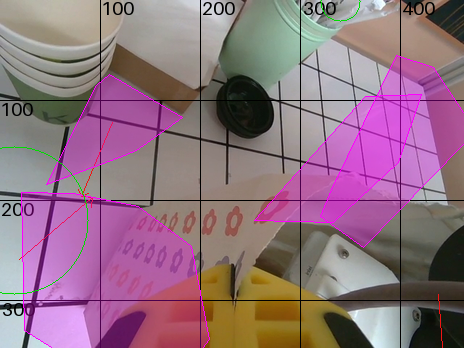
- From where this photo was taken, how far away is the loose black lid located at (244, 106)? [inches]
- roughly 16.7 inches
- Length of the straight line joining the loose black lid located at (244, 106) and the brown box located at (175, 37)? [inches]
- roughly 5.2 inches
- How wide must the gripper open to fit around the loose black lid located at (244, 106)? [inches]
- roughly 3.5 inches
